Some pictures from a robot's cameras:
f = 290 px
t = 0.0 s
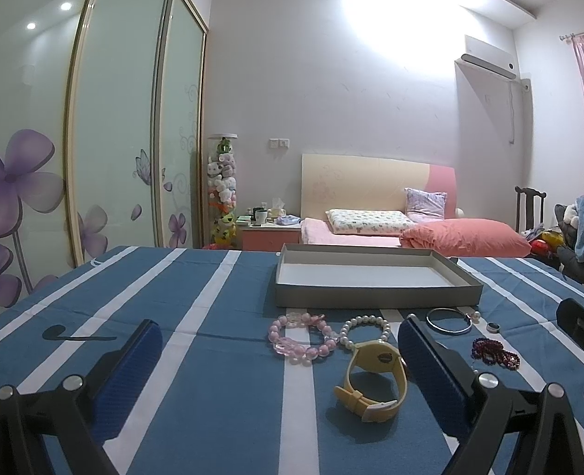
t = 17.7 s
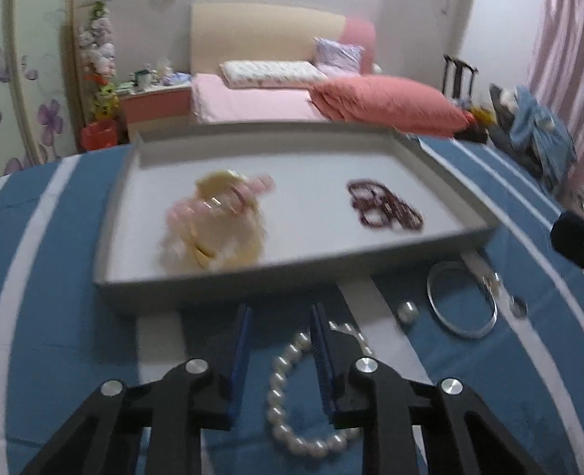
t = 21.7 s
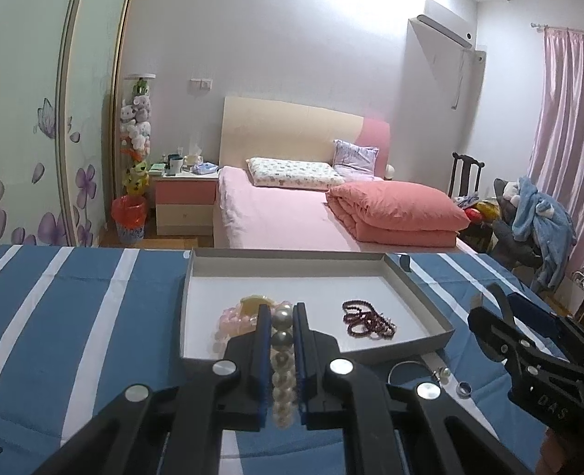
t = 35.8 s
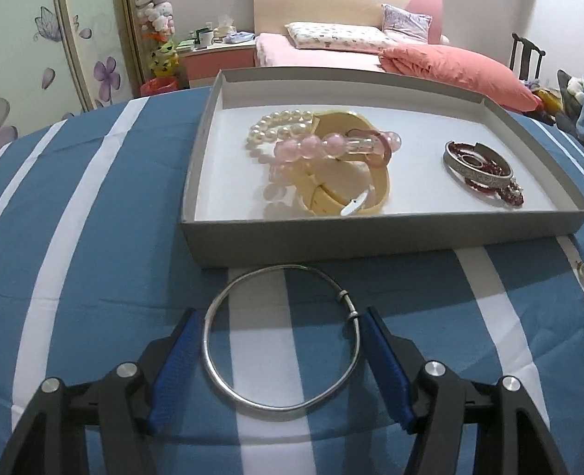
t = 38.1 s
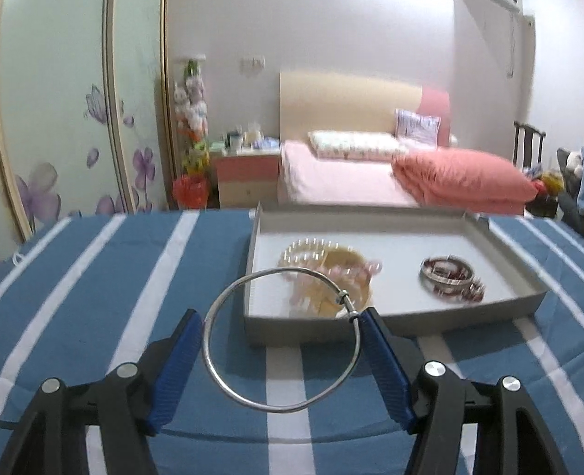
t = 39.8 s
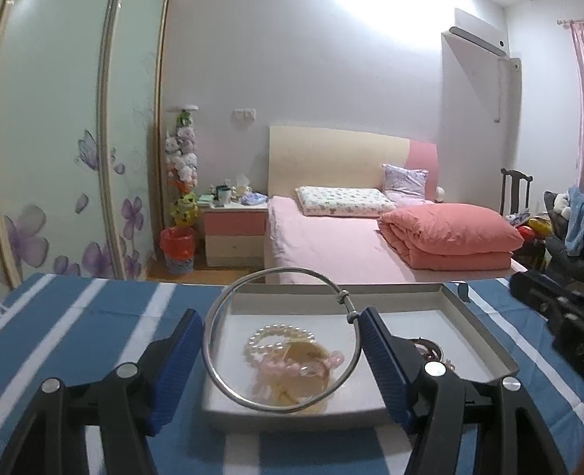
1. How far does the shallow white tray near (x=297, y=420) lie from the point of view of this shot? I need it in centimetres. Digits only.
19.0
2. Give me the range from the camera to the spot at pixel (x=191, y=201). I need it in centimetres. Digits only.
199.2
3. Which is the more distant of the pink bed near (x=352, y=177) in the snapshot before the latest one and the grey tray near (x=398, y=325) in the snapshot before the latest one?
pink bed
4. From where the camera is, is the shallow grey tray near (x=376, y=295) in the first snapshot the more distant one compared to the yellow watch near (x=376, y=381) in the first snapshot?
Yes
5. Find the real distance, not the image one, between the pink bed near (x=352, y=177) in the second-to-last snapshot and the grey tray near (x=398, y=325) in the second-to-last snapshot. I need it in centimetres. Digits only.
138.8
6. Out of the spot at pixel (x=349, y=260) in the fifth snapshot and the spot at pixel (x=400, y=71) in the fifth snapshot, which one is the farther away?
spot at pixel (x=400, y=71) in the fifth snapshot
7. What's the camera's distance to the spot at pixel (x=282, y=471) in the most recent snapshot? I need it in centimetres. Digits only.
16.6
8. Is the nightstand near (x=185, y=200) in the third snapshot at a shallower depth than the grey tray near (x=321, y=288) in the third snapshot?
No
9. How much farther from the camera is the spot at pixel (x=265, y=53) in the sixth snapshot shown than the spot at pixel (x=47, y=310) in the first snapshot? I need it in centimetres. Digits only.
159.6
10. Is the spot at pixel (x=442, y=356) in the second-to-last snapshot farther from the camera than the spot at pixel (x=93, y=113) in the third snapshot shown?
No
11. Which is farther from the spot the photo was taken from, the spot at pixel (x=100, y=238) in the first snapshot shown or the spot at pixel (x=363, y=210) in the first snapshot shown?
spot at pixel (x=363, y=210) in the first snapshot shown
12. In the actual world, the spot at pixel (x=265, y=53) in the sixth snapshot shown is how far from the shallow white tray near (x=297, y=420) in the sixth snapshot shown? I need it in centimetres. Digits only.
233.3
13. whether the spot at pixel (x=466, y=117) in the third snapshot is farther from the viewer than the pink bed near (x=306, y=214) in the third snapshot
Yes
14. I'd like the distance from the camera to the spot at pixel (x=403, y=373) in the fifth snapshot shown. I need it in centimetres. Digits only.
7.4
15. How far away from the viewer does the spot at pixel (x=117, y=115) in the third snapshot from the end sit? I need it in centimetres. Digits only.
25.8
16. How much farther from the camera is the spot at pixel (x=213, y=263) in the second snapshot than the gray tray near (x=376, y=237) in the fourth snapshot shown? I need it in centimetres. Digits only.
3.3
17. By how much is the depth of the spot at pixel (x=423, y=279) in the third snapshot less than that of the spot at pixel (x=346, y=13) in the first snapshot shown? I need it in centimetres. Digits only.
157.6
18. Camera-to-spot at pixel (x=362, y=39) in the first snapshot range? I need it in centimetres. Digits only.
213.6
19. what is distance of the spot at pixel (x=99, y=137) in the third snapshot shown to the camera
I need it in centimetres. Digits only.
155.1
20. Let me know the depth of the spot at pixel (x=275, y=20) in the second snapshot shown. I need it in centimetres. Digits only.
162.5
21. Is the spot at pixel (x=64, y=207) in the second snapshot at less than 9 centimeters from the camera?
No
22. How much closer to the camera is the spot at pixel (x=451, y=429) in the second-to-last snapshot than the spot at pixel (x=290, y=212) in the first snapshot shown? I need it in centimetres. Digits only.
243.0
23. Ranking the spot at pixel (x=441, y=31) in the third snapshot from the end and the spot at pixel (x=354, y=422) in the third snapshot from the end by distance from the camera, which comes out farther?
spot at pixel (x=441, y=31) in the third snapshot from the end
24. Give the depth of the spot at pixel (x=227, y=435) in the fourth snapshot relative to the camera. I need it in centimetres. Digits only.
9.0
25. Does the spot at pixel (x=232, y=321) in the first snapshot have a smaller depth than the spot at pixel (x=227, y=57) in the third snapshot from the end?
Yes
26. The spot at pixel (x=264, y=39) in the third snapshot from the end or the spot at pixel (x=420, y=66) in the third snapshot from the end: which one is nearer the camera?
spot at pixel (x=420, y=66) in the third snapshot from the end
